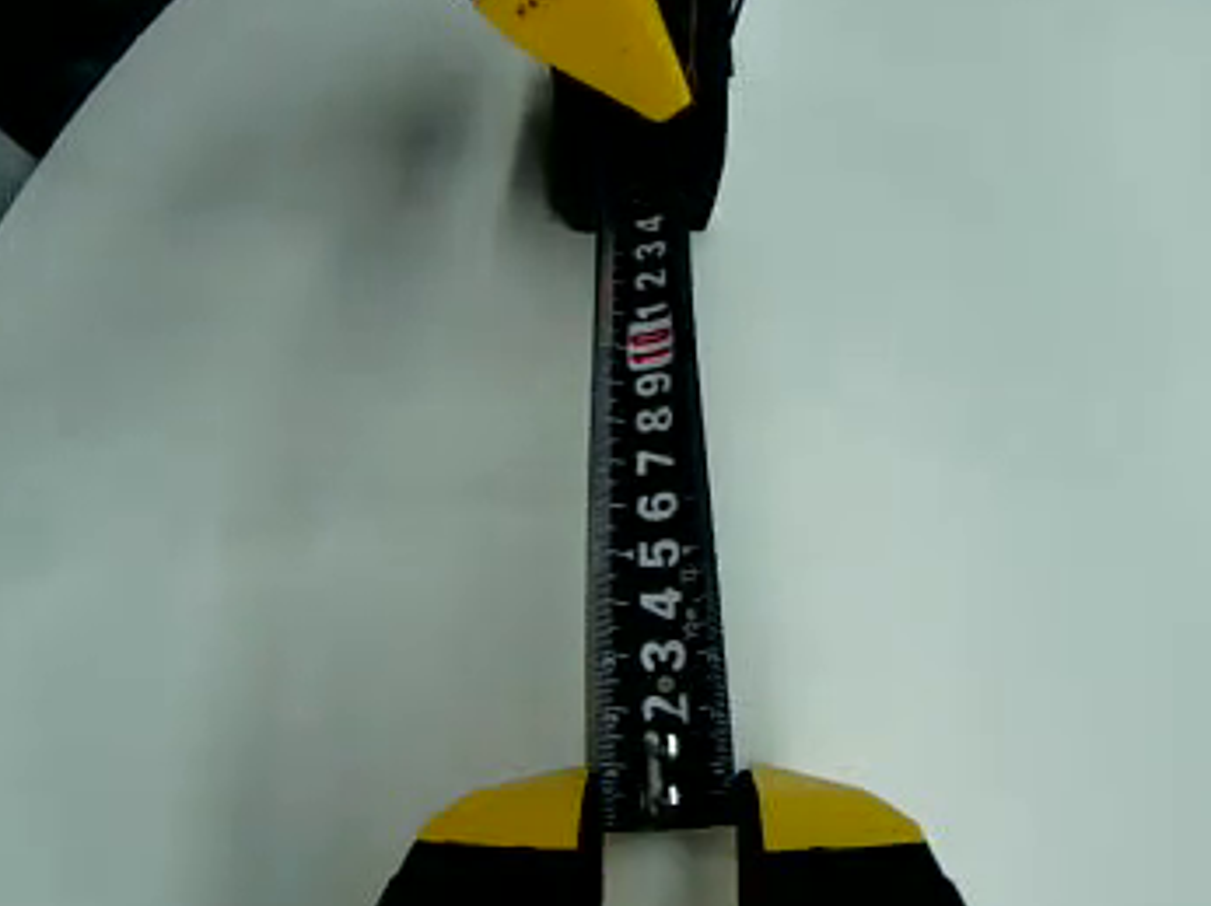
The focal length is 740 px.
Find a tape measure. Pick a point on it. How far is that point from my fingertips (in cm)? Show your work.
Where the fingertips would meet: at (705, 762), depth ~ 12.5 cm
Tape measure: at (663, 764), depth ~ 11.1 cm
Forward = object depth - fingertip depth = 11.1 - 12.5 = -1.4 cm
Right of the fingertips ~ -0.7 cm
Down from the fingertips ~ -0.7 cm
Distance = sqrt(forward**2 + right**2 + down**2) = sqrt((-1.4)**2 + (-0.7)**2 + (-0.7)**2) = 1.7 cm
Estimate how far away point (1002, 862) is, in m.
0.116
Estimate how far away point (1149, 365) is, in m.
0.174
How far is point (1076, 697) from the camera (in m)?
0.132
